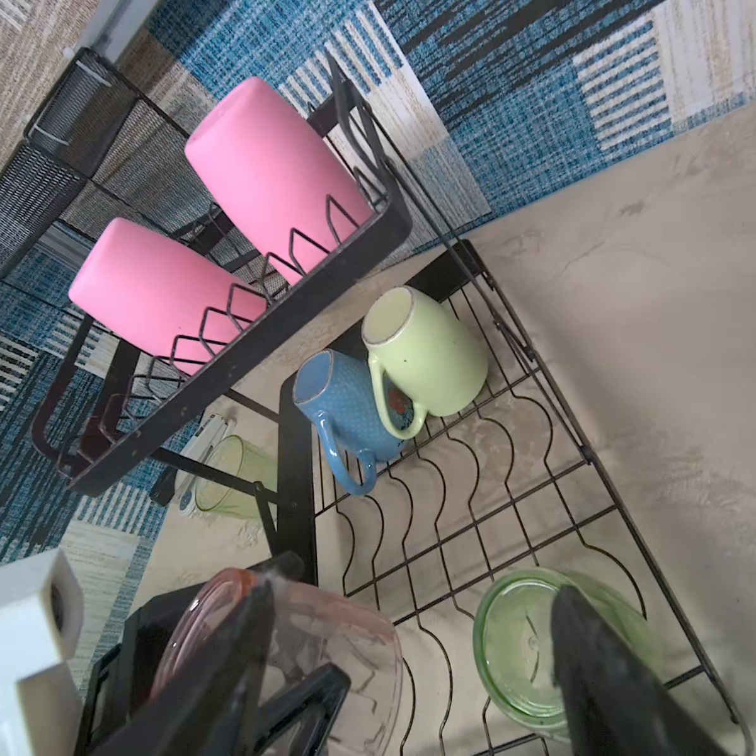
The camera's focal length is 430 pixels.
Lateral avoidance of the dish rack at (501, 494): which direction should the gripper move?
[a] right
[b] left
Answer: [b] left
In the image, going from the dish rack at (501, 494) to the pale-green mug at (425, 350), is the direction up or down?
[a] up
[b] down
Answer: [a] up
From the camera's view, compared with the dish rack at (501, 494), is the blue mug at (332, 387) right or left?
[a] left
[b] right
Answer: [a] left
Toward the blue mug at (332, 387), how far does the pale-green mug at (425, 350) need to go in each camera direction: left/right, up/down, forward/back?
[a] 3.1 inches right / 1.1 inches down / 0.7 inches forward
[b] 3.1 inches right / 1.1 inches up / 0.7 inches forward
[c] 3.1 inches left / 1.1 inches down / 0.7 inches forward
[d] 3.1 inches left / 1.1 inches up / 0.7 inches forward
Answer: [c] 3.1 inches left / 1.1 inches down / 0.7 inches forward
